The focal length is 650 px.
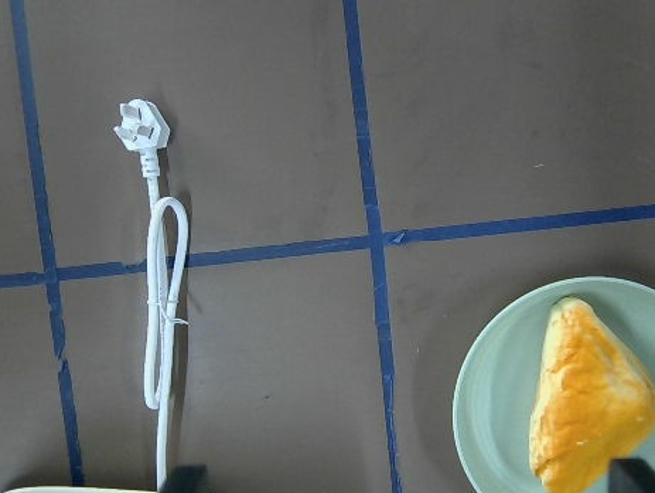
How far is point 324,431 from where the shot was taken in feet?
1.641

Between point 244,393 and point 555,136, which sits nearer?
point 555,136

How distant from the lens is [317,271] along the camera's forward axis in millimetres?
489

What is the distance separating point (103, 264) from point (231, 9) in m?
0.211

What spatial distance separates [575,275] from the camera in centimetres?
47.7

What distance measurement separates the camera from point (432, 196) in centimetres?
47.7

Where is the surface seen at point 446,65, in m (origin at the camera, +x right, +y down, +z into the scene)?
(0.086, -0.131, 0.467)

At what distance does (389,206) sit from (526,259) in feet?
0.358

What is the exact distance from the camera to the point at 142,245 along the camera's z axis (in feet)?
1.628

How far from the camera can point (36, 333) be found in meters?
0.509

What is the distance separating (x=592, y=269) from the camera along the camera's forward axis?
18.70 inches

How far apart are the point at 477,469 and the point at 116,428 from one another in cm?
27.4

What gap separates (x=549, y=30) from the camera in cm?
46.0

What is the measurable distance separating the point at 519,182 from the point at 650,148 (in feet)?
0.320

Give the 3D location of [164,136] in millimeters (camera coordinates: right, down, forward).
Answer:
(-117, -79, 478)

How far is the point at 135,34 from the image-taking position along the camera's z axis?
480mm

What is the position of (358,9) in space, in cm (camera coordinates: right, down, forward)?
(2.2, -17.1, 46.8)

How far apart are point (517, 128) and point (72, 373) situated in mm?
381

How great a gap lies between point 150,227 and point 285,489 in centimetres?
22.3
